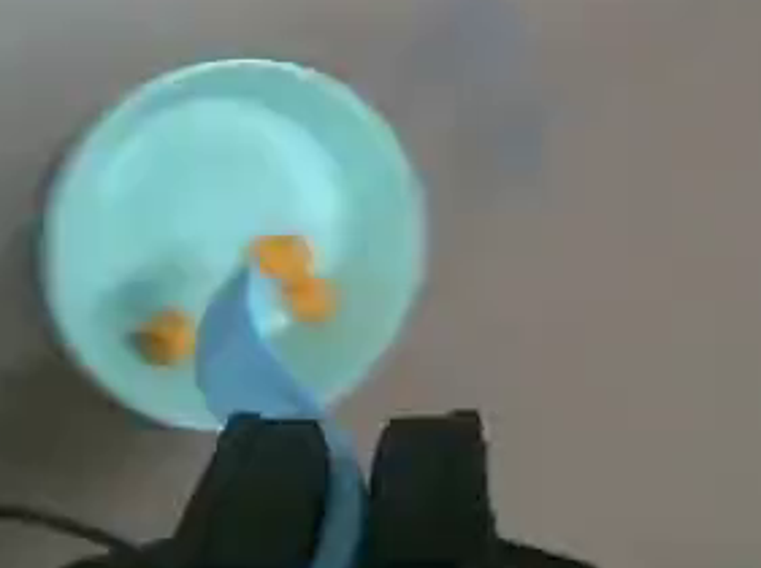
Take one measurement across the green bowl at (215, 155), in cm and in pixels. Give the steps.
Real span ≈ 12.2 cm
Opposite edges: (45, 279), (424, 201)
Apparent span = √((424 − 45)² + (279 − 201)²) = 387 px
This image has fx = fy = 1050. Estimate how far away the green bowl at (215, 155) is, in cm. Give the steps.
Depth = focal length × real span / apparent span = 1050 × 12.2 / 387 = 33.1 cm
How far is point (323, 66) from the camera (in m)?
0.385
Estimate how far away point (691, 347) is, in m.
0.459
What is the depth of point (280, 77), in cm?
34.3
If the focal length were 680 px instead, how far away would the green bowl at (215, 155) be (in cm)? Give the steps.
Depth = focal length × real span / apparent span = 680 × 12.2 / 387 = 21.4 cm
